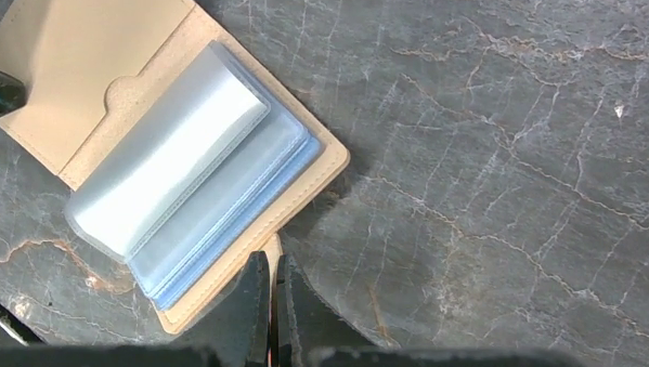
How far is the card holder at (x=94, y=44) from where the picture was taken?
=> The camera is 20.0 cm from the card holder at (x=94, y=44).
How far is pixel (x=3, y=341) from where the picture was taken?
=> The camera is 22.5 cm from pixel (x=3, y=341).
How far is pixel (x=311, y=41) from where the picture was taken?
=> The camera is 20.1 cm from pixel (x=311, y=41).
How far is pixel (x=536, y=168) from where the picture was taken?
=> The camera is 18.4 cm from pixel (x=536, y=168).
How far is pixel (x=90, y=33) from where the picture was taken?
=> The camera is 20.0 cm from pixel (x=90, y=33).
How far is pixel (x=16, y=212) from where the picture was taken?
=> The camera is 22.6 cm from pixel (x=16, y=212).
